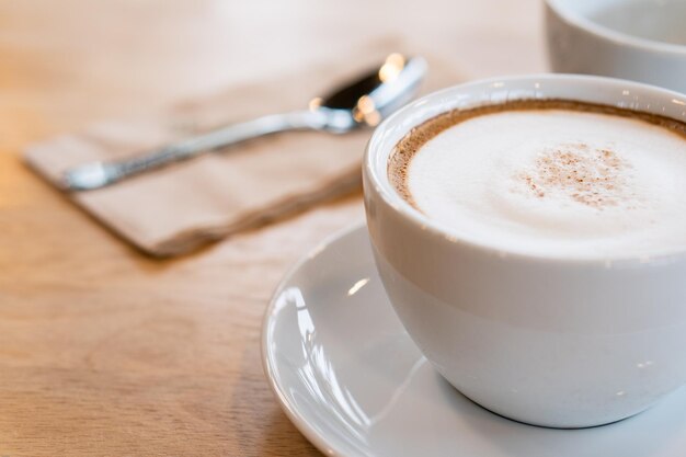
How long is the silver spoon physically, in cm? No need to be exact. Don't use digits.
fourteen centimetres
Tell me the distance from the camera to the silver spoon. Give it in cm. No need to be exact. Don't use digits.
fifty-two centimetres
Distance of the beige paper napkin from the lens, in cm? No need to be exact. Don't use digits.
forty-nine centimetres
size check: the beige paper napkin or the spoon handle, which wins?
the beige paper napkin
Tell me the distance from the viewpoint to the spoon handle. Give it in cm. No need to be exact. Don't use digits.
forty-nine centimetres
